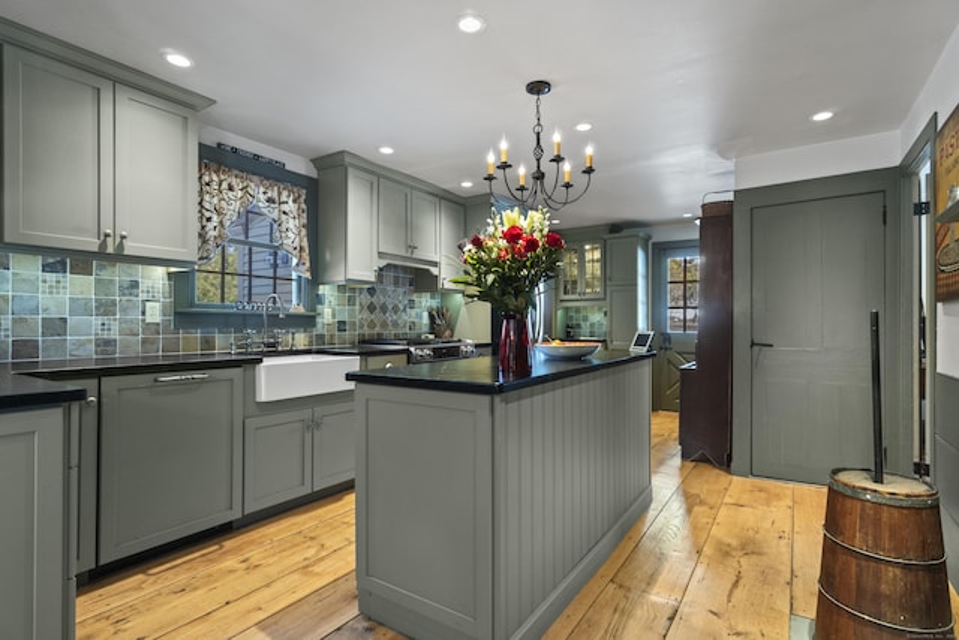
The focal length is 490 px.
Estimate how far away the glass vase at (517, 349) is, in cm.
199.6
